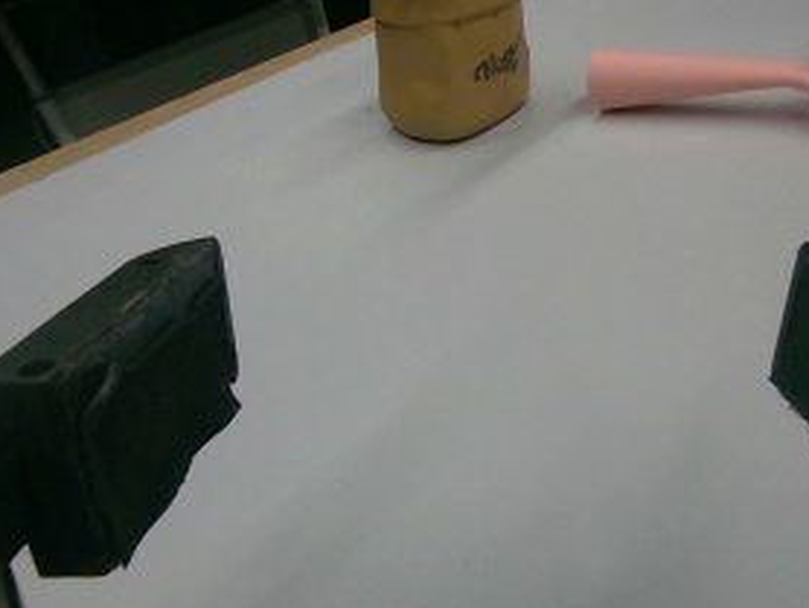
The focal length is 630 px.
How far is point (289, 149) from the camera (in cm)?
35.4
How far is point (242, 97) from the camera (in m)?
0.432
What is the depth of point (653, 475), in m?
0.164
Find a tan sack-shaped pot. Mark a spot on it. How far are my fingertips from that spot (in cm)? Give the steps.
Where the fingertips would meet: pixel (519, 308), depth ≈ 11.2 cm
Tan sack-shaped pot: pixel (452, 42), depth ≈ 29.7 cm
Ahead = object depth - fingertip depth = 29.7 - 11.2 = 18.5 cm
Right of the fingertips ≈ -1.5 cm
Down from the fingertips ≈ -12.2 cm
Distance = sqrt(ahead^2 + right^2 + down^2) = sqrt(18.5^2 + (-1.5)^2 + (-12.2)^2) = 22.2 cm
